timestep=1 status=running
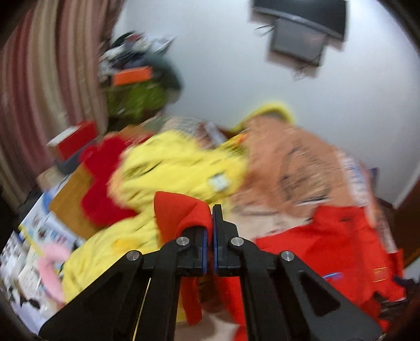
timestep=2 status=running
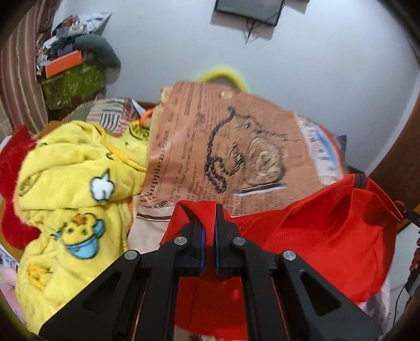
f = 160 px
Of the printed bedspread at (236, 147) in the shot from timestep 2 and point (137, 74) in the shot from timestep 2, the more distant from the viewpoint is point (137, 74) in the shot from timestep 2.
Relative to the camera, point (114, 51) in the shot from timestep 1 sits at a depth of 89 cm.
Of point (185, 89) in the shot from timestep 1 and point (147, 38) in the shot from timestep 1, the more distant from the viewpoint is point (185, 89) in the shot from timestep 1.
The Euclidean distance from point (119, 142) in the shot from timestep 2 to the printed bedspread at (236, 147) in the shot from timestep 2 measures 24 cm.
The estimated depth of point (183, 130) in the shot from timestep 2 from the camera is 29 cm.
